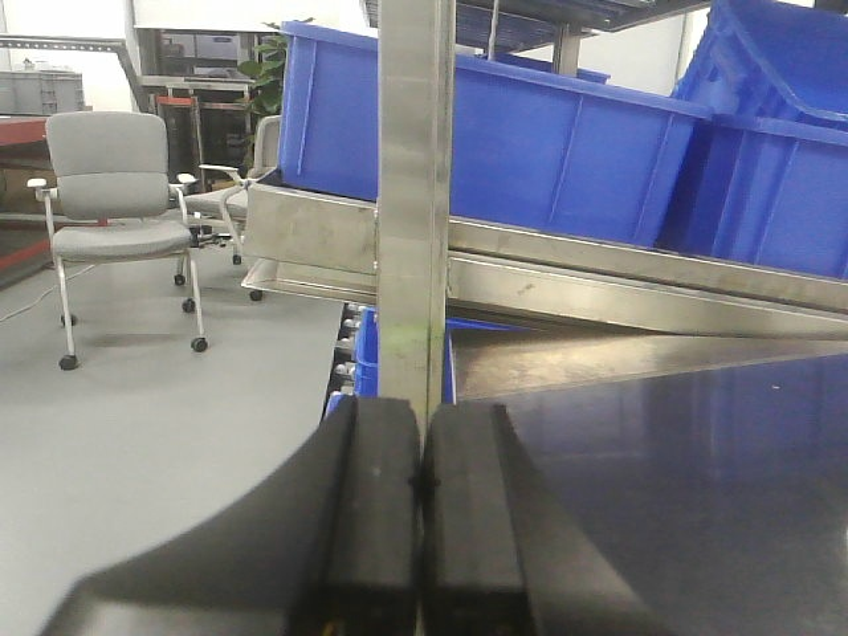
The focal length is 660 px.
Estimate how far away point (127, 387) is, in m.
2.187
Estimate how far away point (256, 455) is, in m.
1.840
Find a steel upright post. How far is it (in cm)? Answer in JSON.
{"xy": [415, 199], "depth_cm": 58.7}
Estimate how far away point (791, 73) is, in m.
0.731
